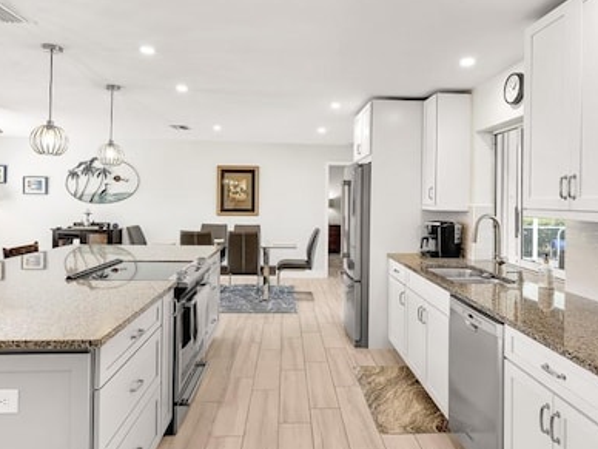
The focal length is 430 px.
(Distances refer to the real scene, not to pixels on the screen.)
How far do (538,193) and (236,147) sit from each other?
20.0 ft

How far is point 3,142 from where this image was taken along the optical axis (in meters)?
7.58

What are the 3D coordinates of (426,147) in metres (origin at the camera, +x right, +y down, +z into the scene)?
(1.20, -0.73, 3.96)

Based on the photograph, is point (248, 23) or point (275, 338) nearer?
point (248, 23)

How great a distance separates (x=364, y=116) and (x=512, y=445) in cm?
322

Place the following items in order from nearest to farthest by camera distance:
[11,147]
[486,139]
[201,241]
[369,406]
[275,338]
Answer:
[369,406], [486,139], [275,338], [201,241], [11,147]

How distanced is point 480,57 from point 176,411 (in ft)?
9.94

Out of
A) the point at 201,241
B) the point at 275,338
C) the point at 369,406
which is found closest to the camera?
the point at 369,406

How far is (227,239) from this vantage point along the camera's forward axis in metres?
6.81

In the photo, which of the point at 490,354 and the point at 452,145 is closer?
the point at 490,354

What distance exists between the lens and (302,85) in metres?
3.72

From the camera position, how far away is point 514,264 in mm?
3335

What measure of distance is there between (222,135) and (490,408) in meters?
5.68

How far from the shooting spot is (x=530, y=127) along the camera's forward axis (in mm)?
2160

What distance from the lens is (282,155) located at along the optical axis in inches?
300

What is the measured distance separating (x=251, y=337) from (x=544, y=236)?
2.84 metres

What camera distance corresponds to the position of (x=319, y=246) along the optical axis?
7.64 metres

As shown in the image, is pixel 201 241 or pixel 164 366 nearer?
pixel 164 366

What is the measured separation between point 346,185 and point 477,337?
2707mm

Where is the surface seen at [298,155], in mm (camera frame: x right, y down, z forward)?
(-4, -1260, 7622)

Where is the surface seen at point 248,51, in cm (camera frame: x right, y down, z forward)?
(-34, -120, 290)

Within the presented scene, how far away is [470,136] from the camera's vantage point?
3.73 metres

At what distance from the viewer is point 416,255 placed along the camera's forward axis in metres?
4.02
